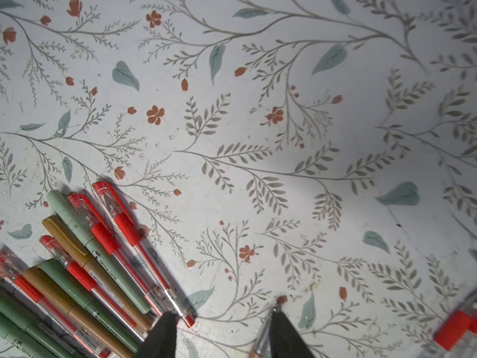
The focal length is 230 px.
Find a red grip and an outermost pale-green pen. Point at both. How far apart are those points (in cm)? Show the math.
Red grip: at (449, 335), depth: about 17.2 cm
Outermost pale-green pen: at (61, 207), depth: about 20.7 cm
Gap across the image: about 33.5 cm
Depth gap = 20.7 - 17.2 = 3.5 cm
Distance = sqrt(gap across the image^2 + depth gap^2) = sqrt(33.5^2 + 3.5^2) = 33.7 cm
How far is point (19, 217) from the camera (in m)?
0.226
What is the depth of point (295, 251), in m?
0.192
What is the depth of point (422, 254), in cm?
17.9
